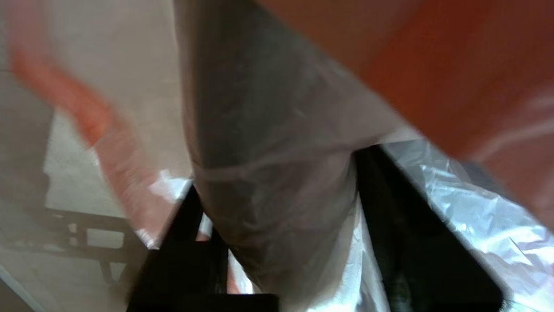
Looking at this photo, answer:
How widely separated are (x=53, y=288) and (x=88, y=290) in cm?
9.1

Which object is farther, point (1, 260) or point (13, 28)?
point (1, 260)

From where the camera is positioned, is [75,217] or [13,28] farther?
[75,217]

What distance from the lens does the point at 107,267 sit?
24.97 inches

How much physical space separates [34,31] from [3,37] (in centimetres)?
3.7

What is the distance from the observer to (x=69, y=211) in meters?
0.52

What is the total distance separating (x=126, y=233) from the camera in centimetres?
55.4

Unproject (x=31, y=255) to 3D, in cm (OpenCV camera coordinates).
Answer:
(-50.9, 20.5, 63.0)

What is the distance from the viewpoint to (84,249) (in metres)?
0.60

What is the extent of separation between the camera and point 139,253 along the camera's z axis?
1.942ft

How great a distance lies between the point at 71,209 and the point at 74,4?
361 millimetres

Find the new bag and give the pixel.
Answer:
[262,126]

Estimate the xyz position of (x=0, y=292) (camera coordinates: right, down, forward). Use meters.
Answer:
(-0.606, 0.298, 0.663)

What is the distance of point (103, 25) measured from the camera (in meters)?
0.30

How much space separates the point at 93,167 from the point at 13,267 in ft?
1.44

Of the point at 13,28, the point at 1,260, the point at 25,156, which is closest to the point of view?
the point at 13,28

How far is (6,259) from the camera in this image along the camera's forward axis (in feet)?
2.11

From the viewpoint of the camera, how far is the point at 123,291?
706 millimetres
